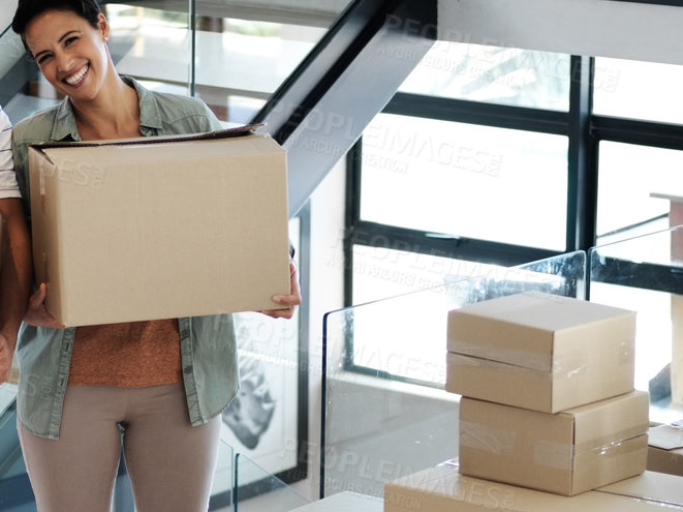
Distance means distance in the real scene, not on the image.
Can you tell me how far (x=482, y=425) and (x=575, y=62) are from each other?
153 inches

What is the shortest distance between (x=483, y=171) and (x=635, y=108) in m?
0.74

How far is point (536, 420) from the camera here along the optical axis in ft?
8.64

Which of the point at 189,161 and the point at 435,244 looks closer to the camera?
the point at 189,161

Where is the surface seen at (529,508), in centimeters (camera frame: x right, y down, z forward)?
(27, 36, 256)

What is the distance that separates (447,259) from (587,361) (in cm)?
449

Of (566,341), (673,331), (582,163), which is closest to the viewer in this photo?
(566,341)

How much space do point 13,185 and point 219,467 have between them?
3.04ft

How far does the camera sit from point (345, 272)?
24.0 ft

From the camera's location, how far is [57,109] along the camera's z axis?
3074 millimetres

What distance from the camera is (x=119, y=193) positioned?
9.19 feet

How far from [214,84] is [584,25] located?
1.03 meters

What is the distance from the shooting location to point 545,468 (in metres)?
2.63

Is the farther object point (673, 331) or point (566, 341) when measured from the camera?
point (673, 331)

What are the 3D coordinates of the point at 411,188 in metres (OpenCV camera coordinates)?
(0.28, -0.27, 7.22)

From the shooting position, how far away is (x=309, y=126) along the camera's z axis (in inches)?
195

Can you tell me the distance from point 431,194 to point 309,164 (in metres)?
2.19

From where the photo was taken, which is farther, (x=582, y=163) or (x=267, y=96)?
(x=582, y=163)

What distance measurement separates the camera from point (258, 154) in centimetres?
290

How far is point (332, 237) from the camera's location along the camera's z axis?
7.31 meters

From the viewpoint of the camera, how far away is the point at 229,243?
290 centimetres

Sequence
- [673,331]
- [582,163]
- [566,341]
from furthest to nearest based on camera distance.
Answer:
[582,163]
[673,331]
[566,341]

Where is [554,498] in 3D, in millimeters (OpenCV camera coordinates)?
(310, 352, 2611)
